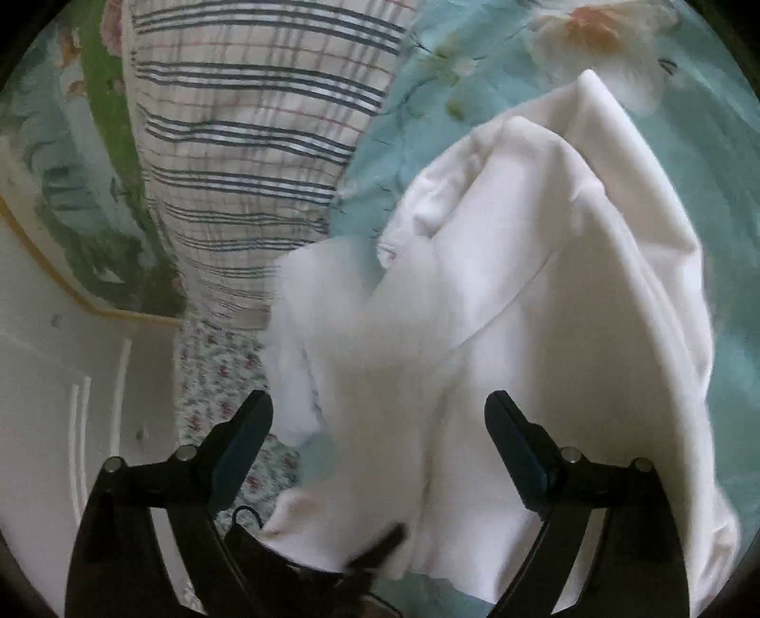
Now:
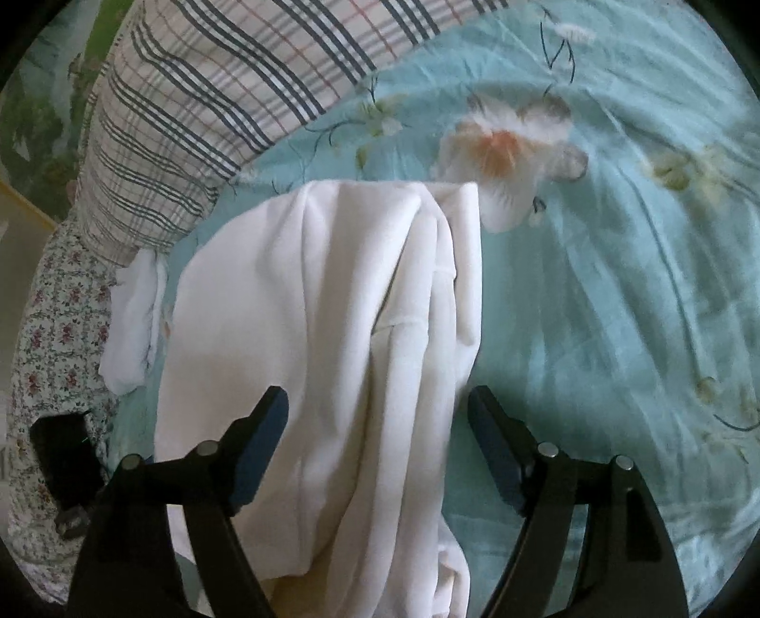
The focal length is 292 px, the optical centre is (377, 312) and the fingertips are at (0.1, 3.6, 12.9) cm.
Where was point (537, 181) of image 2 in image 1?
[649, 41]
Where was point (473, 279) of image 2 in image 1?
[657, 175]
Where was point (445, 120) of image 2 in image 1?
[514, 30]
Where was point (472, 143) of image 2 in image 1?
[561, 34]
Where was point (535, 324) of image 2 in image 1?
[747, 198]
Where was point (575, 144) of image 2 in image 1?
out of view
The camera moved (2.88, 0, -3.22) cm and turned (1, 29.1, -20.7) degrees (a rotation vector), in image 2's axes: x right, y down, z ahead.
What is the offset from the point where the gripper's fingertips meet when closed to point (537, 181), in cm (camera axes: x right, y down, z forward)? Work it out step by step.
Match in image 1: (649, 41)
Lens distortion: too large to triangulate
Estimated depth ≈ 12.5 cm
Right of the camera ≈ 8.4 cm
Down from the camera ≈ -6.9 cm
Offset = (right, down, depth) - fingertips = (8.4, -6.9, 12.5) - (0.1, 3.6, 12.9) = (8.3, -10.5, -0.4) cm
Between the fingers? no
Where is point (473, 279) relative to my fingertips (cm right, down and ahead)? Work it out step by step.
Match in image 1: (657, 175)
Lens distortion: too large to triangulate
Estimated depth ≈ 13.1 cm
Right of the camera ≈ 4.5 cm
Down from the camera ≈ -1.6 cm
Offset = (right, down, depth) - fingertips = (4.5, -1.6, 13.1) - (0.1, 3.6, 12.9) = (4.4, -5.2, 0.2) cm
Between the fingers? no
